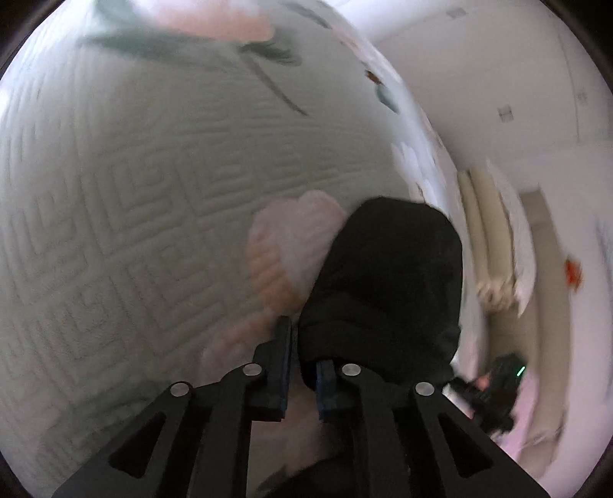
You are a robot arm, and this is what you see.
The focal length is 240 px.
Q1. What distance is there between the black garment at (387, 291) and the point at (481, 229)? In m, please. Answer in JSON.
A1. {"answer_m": 1.009}

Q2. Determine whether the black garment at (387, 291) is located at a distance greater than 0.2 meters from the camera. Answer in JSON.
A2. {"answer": false}

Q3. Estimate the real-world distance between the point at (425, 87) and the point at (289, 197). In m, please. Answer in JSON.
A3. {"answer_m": 1.715}

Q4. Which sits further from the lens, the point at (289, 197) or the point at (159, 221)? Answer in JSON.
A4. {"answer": "point at (289, 197)"}

